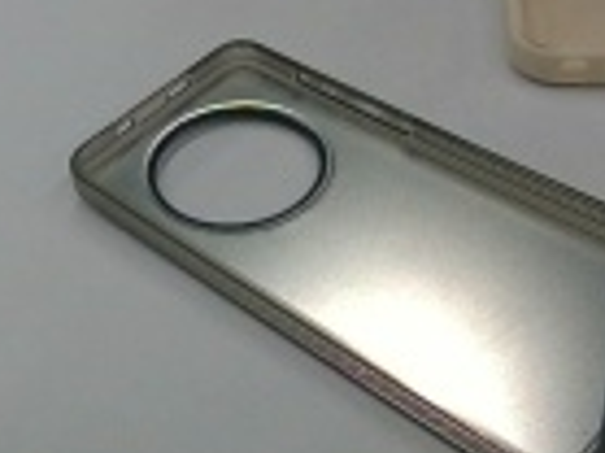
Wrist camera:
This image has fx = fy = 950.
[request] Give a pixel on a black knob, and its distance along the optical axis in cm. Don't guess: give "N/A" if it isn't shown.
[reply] N/A
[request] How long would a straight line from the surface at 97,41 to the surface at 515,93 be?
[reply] 14.9 centimetres
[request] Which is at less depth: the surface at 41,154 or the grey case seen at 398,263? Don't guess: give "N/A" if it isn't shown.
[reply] the grey case seen at 398,263
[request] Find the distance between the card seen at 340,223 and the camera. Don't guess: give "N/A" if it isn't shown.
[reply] N/A
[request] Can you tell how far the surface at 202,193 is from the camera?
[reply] 28.4 centimetres
